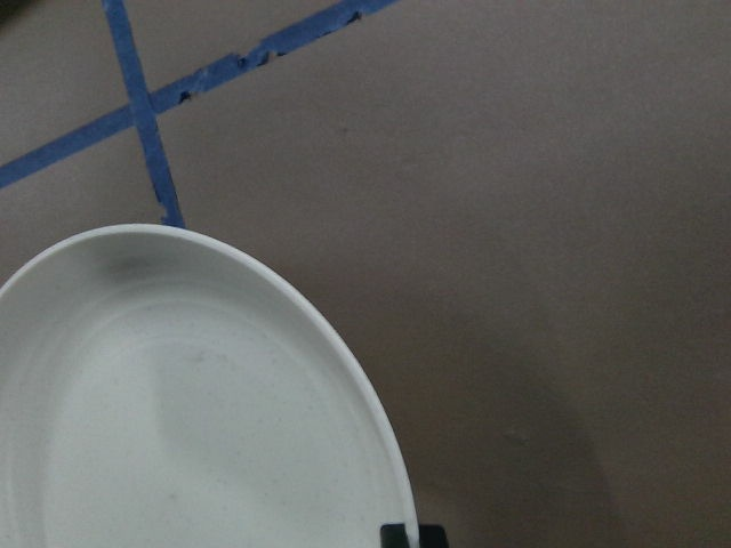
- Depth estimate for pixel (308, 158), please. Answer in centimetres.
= 20.0
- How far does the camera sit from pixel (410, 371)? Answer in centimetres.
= 18.9
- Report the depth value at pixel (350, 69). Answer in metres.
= 0.195
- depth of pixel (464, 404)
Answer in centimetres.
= 18.4
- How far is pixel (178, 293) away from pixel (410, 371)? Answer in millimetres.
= 90
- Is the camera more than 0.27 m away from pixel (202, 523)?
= no
